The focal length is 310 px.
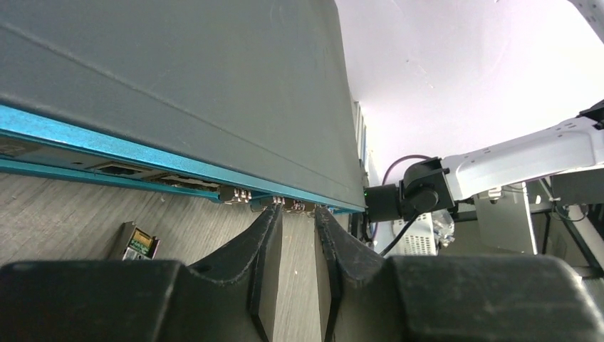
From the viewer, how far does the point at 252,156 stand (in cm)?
14.2

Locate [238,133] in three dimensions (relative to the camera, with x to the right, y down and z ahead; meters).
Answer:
(-0.028, -0.017, 0.134)

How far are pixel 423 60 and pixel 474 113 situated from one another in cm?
19.2

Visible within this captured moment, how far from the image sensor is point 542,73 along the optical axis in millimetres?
646

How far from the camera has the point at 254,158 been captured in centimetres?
14.4

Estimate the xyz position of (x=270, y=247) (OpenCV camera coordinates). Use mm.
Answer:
(-10, 23, 97)

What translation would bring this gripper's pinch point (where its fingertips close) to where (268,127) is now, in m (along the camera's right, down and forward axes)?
(-0.015, -0.042, 0.014)

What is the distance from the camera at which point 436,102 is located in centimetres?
73.0

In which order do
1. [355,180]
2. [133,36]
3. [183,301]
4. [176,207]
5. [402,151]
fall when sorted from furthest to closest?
1. [402,151]
2. [355,180]
3. [176,207]
4. [133,36]
5. [183,301]

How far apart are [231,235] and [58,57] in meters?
0.138

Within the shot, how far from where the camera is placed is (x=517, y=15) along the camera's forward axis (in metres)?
0.587

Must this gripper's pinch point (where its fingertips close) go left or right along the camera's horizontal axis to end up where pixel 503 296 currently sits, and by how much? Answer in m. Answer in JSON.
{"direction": "right", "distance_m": 0.023}

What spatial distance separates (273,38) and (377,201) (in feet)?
1.195

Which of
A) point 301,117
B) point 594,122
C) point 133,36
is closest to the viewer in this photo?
point 133,36

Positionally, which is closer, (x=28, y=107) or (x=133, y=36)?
(x=28, y=107)

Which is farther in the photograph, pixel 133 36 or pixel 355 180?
pixel 355 180

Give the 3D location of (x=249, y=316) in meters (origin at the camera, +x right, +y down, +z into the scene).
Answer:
(-0.011, 0.029, 0.063)

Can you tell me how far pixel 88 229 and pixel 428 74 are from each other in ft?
2.375

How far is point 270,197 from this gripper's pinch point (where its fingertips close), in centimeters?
2.9

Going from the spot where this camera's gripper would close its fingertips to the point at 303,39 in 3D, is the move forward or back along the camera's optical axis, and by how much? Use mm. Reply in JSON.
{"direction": "forward", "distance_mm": 108}

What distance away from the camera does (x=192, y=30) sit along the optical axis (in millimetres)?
117

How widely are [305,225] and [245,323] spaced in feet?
0.806

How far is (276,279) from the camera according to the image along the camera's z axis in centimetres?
12.2

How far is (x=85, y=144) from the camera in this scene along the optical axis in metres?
0.072

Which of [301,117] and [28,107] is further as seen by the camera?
[301,117]

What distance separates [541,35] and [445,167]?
39.3 cm

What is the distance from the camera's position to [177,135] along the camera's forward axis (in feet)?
0.326
